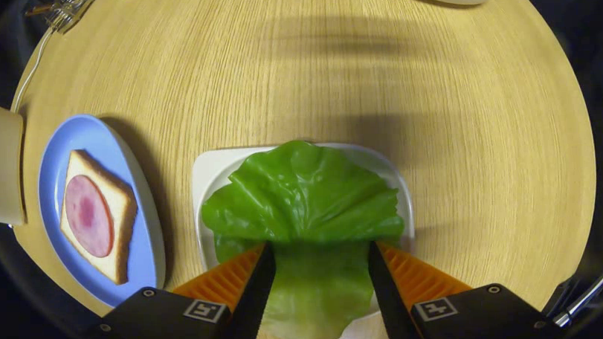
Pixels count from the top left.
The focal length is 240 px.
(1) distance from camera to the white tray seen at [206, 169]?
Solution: around 6.5 in
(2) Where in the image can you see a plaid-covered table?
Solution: No plaid-covered table in view, so I can't say.
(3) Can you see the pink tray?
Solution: no
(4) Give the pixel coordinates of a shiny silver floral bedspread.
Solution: I can't see the shiny silver floral bedspread here.
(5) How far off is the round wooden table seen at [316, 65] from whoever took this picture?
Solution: around 6.6 in
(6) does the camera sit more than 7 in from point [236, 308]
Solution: no
